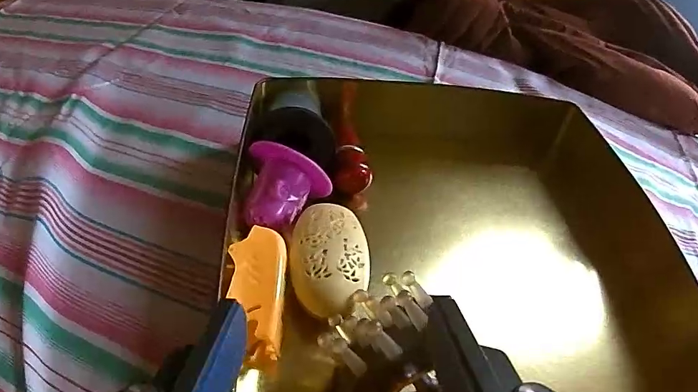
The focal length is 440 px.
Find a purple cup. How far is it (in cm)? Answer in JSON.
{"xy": [286, 186], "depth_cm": 25.4}
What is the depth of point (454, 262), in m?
0.277
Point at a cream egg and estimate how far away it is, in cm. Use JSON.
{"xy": [332, 257], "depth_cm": 22.2}
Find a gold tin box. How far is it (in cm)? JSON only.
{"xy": [661, 265], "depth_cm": 23.8}
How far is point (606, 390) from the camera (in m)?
0.213
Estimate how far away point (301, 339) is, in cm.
22.6
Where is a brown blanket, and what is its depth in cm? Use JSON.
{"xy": [575, 43], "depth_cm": 48.9}
